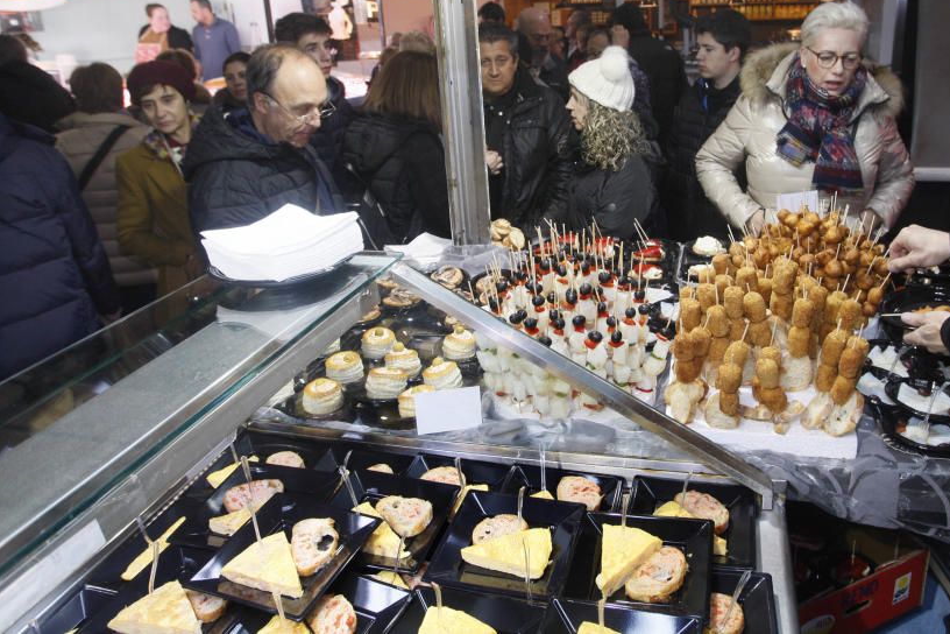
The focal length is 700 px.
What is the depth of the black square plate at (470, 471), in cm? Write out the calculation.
Edges: (412, 463), (510, 479)
Real size ~ 28.9 cm
Size in pixels = sqrt((510 - 412)**2 + (479 - 463)**2) = 99 px
Distance = focal length * real size / size in pixels = 700 * 28.9 / 99 = 204.3 cm
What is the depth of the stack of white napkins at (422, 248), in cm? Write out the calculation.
Edges: (384, 249), (452, 242)
Real size ~ 32.8 cm
Size in pixels = sqrt((452 - 384)**2 + (249 - 242)**2) = 68 px
Distance = focal length * real size / size in pixels = 700 * 32.8 / 68 = 337.6 cm
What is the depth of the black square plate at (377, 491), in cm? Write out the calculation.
Edges: (334, 498), (456, 498)
Real size ~ 32.8 cm
Size in pixels = 456 - 334 = 122 px
Distance = focal length * real size / size in pixels = 700 * 32.8 / 122 = 188.2 cm
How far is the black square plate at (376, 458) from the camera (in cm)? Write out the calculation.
Edges: (329, 452), (410, 467)
Real size ~ 24.8 cm
Size in pixels = sqrt((410 - 329)**2 + (467 - 452)**2) = 82 px
Distance = focal length * real size / size in pixels = 700 * 24.8 / 82 = 211.7 cm
